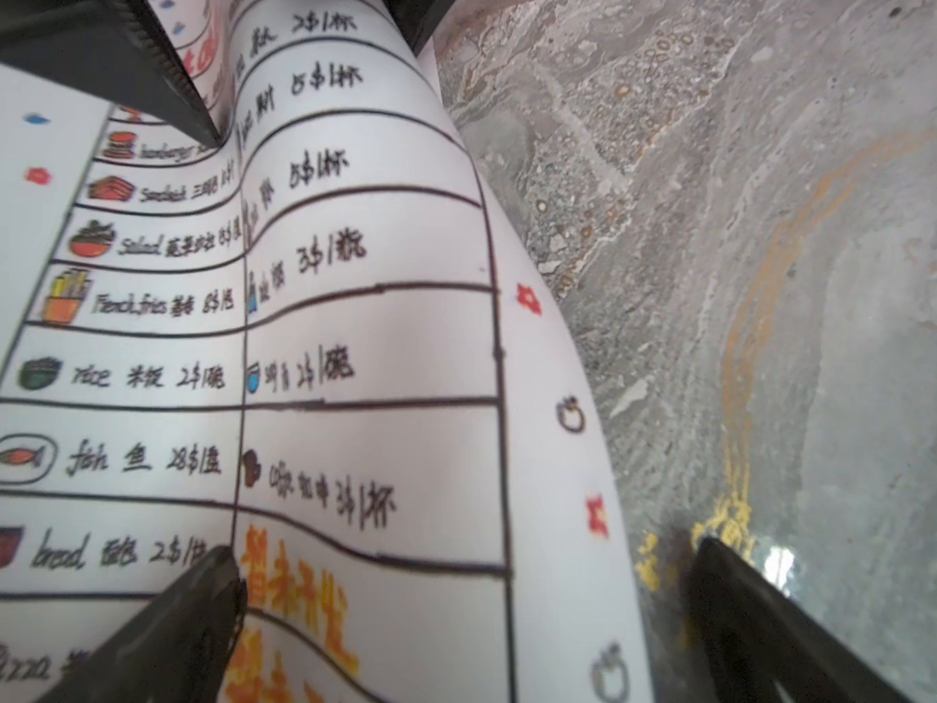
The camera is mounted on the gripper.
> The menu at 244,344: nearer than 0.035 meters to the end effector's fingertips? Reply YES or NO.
NO.
